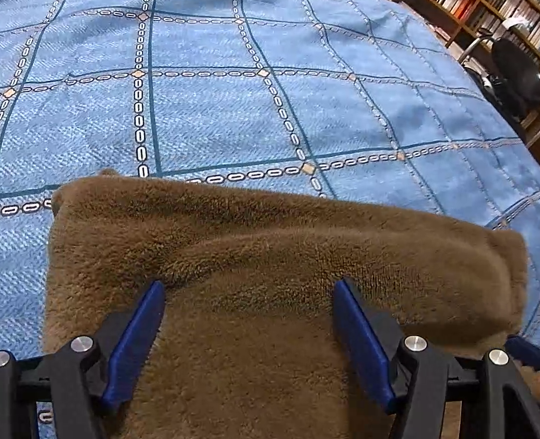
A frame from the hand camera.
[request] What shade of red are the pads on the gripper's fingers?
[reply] They're blue, not red.
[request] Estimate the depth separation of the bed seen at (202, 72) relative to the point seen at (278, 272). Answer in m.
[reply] Close to 0.159 metres.
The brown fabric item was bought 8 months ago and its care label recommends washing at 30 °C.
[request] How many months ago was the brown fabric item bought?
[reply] It was bought 8 months ago.
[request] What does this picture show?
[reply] A fuzzy brown piece of fabric lies on a blue patterned cloth surface in front of a gripper, with shelves of books in the top right corner.
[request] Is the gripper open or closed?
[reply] The gripper is open.
